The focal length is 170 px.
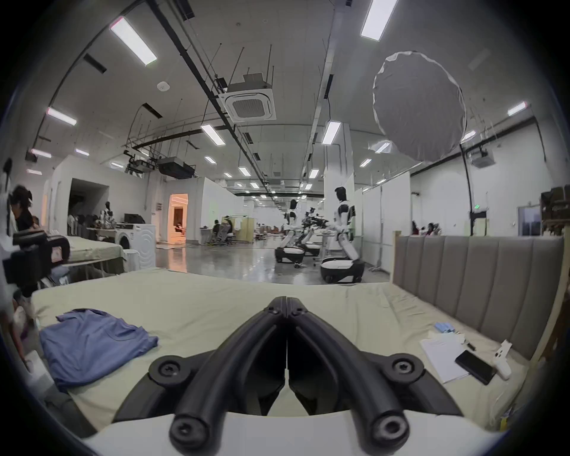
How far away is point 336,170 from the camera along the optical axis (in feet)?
20.571

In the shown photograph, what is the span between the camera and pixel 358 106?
15.366 feet

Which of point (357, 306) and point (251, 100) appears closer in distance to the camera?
point (357, 306)

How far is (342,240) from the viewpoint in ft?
8.740

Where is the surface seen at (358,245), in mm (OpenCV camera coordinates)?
(2066, 488, 4453)

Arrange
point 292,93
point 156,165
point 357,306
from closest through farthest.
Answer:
point 357,306
point 292,93
point 156,165

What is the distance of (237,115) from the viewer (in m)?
3.148

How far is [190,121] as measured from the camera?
209.48 inches

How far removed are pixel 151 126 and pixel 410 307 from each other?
9.345 meters

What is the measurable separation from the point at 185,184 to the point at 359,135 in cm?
857.1

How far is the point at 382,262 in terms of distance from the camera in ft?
10.112

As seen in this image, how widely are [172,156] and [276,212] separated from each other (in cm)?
617.4

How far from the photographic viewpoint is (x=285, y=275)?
3.132 meters

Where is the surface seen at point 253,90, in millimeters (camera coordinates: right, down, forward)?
(-568, -2528, 2392)

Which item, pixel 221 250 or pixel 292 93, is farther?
pixel 221 250

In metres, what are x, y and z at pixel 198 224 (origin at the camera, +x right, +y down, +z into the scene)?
(-3.972, -0.157, 7.087)

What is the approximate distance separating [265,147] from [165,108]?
5.211 meters

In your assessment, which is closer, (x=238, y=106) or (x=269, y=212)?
(x=238, y=106)

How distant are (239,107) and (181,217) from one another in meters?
6.468

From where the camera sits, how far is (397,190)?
253.4cm

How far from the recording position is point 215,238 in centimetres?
717.6

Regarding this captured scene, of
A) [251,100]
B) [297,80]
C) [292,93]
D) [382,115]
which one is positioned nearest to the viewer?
[382,115]

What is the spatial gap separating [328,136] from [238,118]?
99.86 inches
